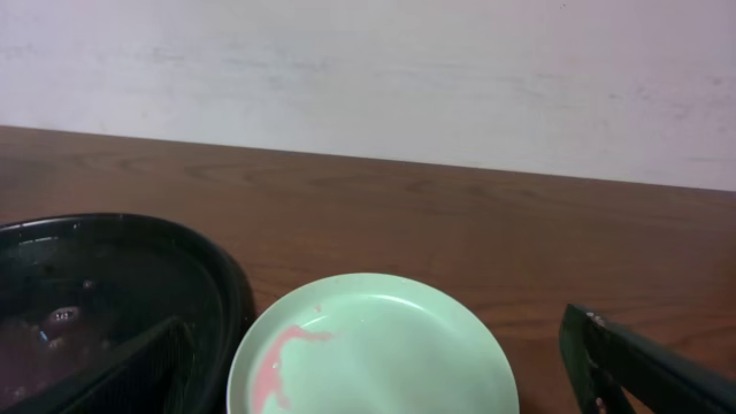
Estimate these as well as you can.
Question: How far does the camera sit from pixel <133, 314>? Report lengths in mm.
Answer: 308 millimeters

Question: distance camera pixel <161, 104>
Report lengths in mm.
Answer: 619 millimeters

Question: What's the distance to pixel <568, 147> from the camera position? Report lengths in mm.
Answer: 574 millimeters

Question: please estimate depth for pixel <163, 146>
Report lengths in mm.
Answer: 626 millimeters

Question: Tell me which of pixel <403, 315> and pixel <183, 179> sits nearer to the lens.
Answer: pixel <403, 315>

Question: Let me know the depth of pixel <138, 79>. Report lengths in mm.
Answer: 604 millimeters

